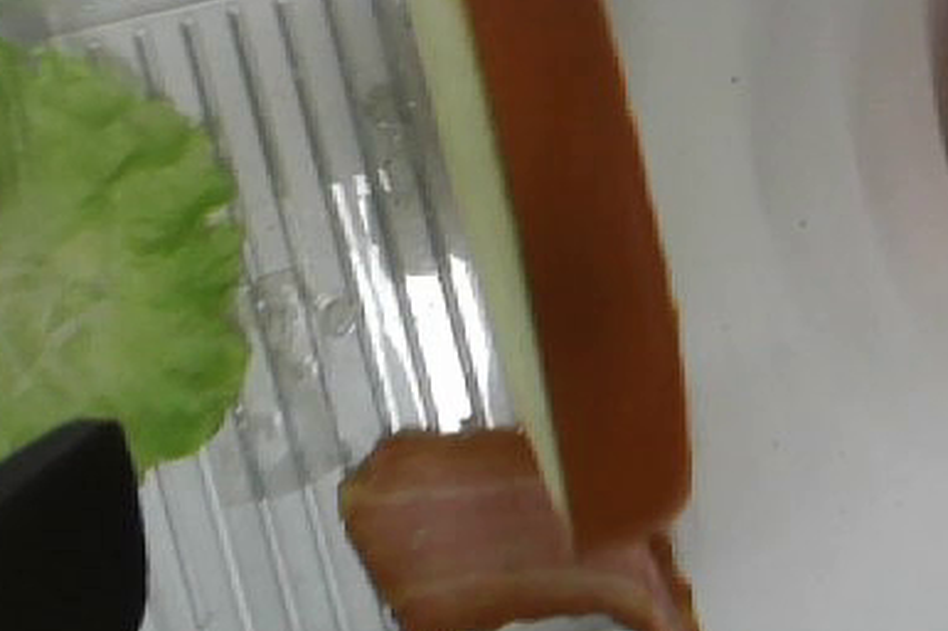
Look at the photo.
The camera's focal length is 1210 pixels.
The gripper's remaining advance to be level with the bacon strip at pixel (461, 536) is 5in.
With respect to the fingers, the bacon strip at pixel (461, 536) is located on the left.
